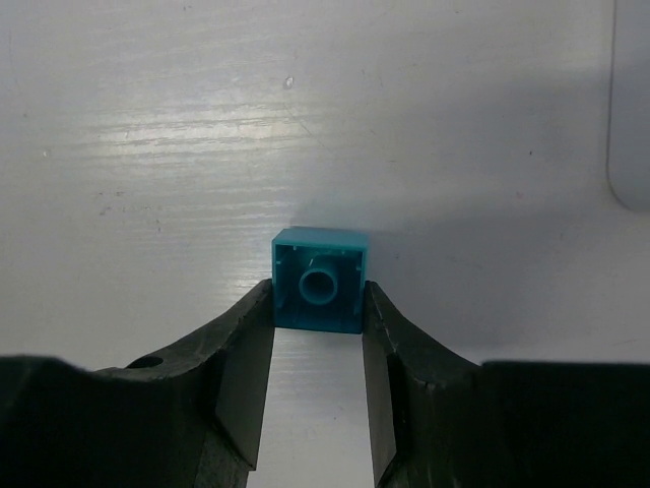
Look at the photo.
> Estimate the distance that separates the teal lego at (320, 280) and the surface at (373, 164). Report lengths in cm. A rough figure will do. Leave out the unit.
5
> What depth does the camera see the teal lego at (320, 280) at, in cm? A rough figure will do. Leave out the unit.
14
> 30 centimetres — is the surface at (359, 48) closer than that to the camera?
yes
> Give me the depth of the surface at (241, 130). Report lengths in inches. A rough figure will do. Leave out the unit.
6
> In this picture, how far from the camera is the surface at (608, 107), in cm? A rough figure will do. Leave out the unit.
13
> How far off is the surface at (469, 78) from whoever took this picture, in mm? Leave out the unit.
136
